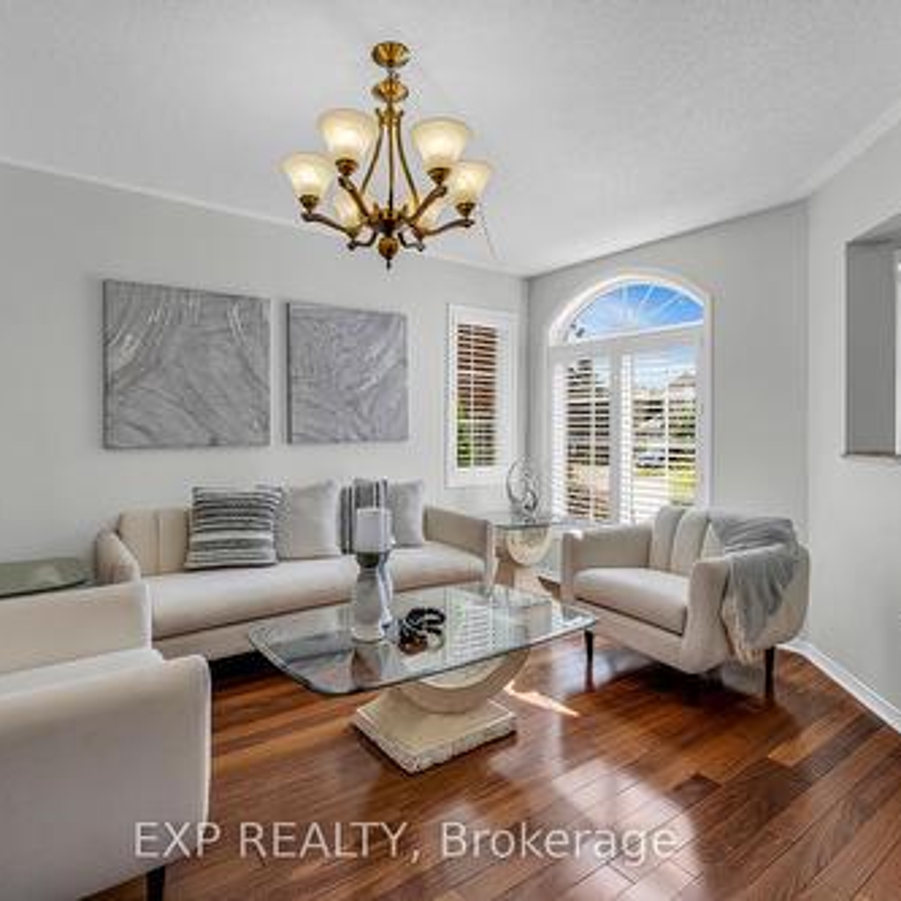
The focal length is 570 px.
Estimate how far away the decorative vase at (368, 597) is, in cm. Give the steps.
Endpoints: (372, 552), (370, 642)
Real size ≈ 34.2 cm
Apparent size = √((372 - 370)² + (642 - 552)²) = 90 px
Depth = focal length · real size / apparent size = 570 · 34.2 / 90 = 216.6 cm
